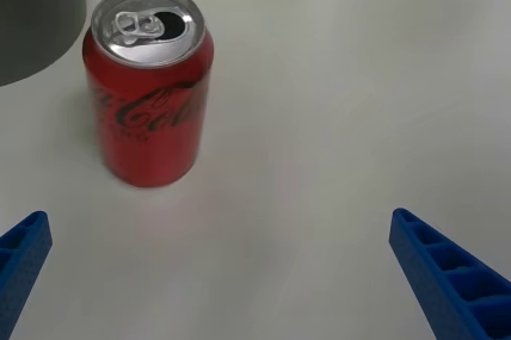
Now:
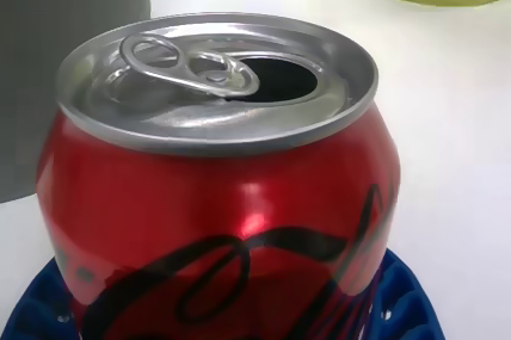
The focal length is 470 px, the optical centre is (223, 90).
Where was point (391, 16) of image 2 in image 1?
out of view
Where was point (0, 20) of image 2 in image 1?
out of view
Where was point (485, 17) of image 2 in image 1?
out of view
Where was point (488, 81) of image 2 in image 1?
out of view
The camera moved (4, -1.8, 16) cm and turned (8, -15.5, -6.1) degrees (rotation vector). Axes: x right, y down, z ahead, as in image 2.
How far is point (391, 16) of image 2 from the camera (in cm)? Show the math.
In image 1: out of view, so can't triangulate
Depth by eye ≈ 29.9 cm
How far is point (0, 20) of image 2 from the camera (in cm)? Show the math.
In image 1: out of view, so can't triangulate
Depth by eye ≈ 15.0 cm
